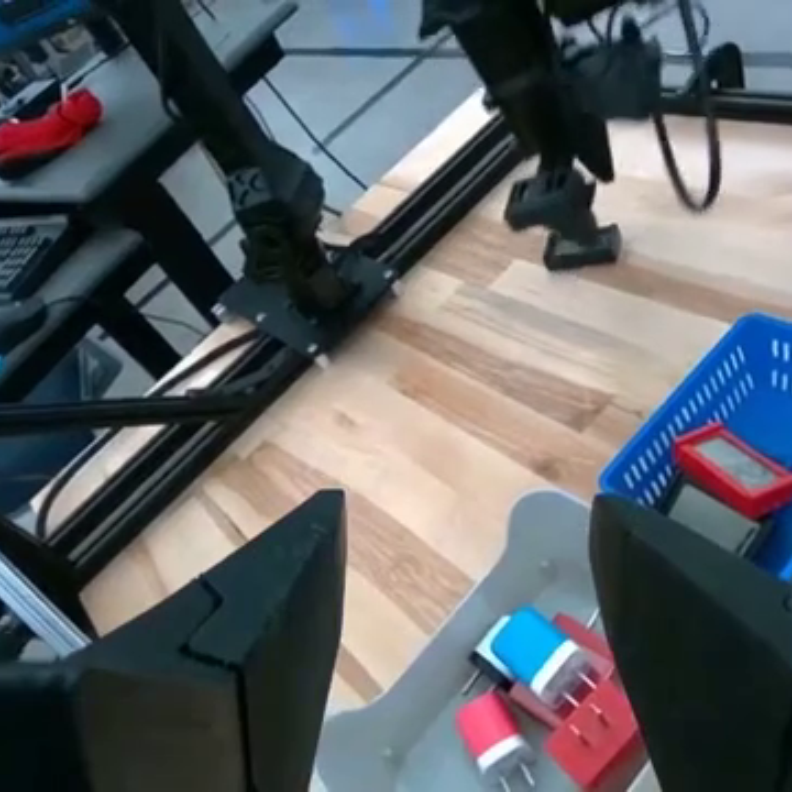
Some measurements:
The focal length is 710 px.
- lateral gap from the fingertips to the pale grey tray located at (x=390, y=746): left 1.8 centimetres
- the pale grey tray located at (x=390, y=746) forward distance from tips along the approach axis: 21.4 centimetres
